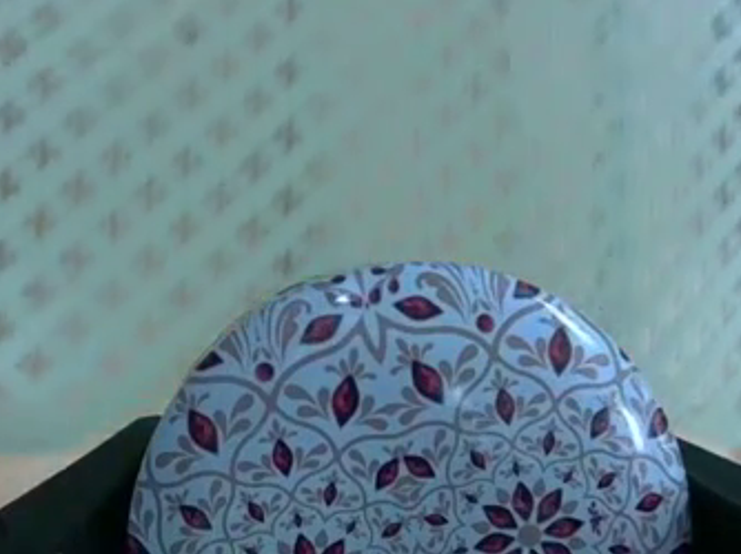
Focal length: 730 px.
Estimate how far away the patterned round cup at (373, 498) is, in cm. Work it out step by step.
Actual span ≈ 6.1 cm
Edge pixels: (134, 498), (688, 498)
Apparent span = 688 − 134 = 554 px
Depth = focal length × actual span / apparent span = 730 × 6.1 / 554 = 8.0 cm
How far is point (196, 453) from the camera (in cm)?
7.6
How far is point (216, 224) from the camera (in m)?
0.17
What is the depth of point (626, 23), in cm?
19.4
